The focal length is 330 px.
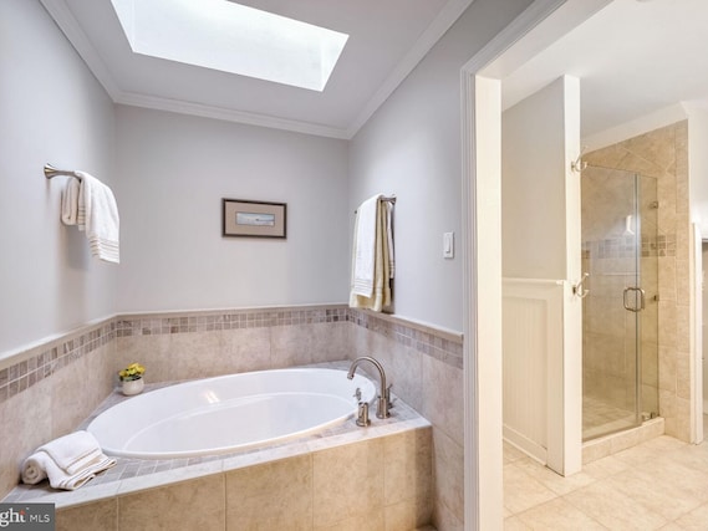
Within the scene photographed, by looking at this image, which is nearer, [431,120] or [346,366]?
[431,120]

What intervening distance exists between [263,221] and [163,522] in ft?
6.11

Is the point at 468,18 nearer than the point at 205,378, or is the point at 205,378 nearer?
the point at 468,18

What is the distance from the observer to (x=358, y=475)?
148 cm

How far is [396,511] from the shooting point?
1.54 meters

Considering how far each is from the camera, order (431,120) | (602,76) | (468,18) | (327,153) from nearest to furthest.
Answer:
1. (468,18)
2. (431,120)
3. (602,76)
4. (327,153)

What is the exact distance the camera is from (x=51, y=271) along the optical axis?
1491 millimetres

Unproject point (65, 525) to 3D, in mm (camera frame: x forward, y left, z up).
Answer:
(1122, 950, -859)

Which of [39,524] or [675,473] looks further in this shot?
[675,473]

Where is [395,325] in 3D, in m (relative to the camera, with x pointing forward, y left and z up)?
(2.01, -0.26, -0.37)

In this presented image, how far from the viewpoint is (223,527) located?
1286 millimetres

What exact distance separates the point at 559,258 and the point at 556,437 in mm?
1106

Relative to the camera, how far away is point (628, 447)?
2228 millimetres

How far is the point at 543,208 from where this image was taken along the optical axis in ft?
6.94

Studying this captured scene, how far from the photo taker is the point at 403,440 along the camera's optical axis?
1572mm

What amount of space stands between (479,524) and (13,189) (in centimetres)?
221

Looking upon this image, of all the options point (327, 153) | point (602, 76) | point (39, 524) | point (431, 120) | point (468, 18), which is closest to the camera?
point (39, 524)

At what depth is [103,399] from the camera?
2.03 meters

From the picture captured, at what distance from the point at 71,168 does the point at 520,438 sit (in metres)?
3.11

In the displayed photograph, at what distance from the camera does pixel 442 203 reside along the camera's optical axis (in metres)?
1.56

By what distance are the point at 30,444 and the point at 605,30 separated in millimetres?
3162

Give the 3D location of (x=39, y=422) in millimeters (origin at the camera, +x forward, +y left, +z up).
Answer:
(1379, 1270, -635)

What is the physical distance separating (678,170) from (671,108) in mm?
472
